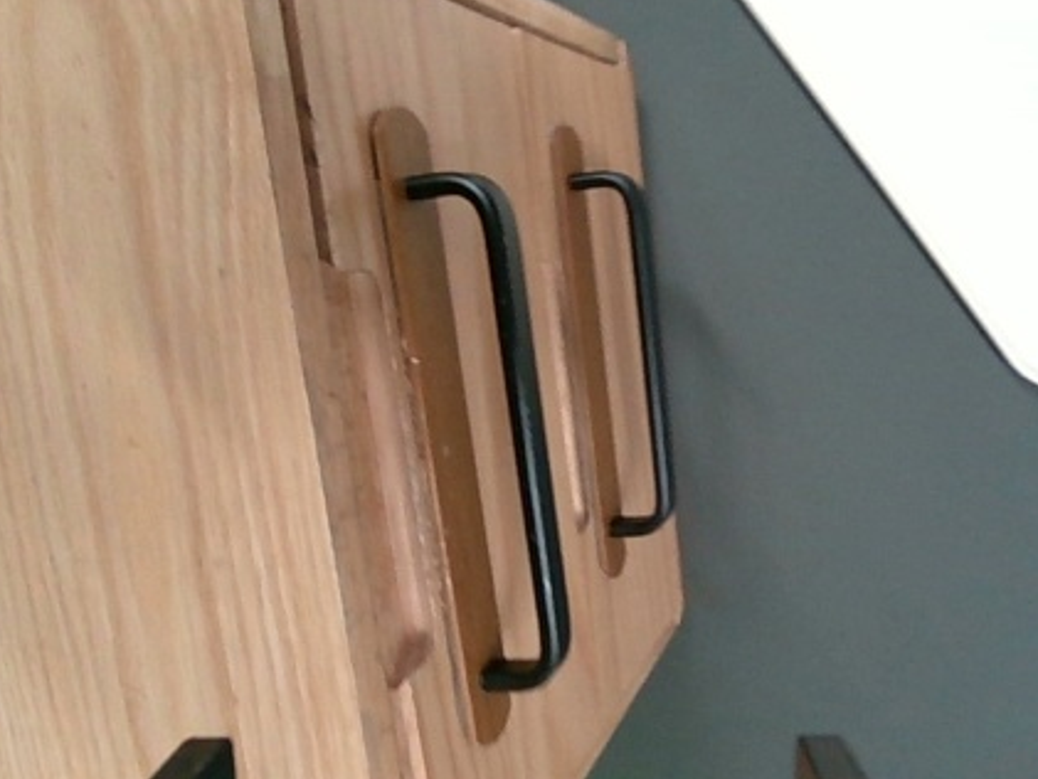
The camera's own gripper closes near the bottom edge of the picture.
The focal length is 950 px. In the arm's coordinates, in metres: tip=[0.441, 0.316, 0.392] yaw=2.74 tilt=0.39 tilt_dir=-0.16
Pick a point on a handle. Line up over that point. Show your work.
Handle: at (526, 454)
Where the gripper would land: (828, 368)
Gap right in the picture ≈ -0.057 m
Gap up in the picture ≈ 0.013 m, after correcting for the viewing angle (in raw pixels, the point is below the landing spot)
Picture right, in the arm's axes = (cos(yaw), sin(yaw)) = (cos(2.74), sin(2.74)) = (-0.920, 0.391)
Picture up, in the arm's axes = (-sin(yaw), cos(yaw)) = (-0.391, -0.920)
Move = gap right × picture right + gap up × picture up = -0.057 × (-0.920, 0.391) + 0.013 × (-0.391, -0.920) = (0.047, -0.034) m
New position = tip + move = (0.441, 0.316) + (0.047, -0.034) = (0.488, 0.282) m
Distance to move = √(0.047² + (-0.034)²) = 0.058 m
Already lined up (within 0.02 m)? 0.058 ≥ 0.02, so no
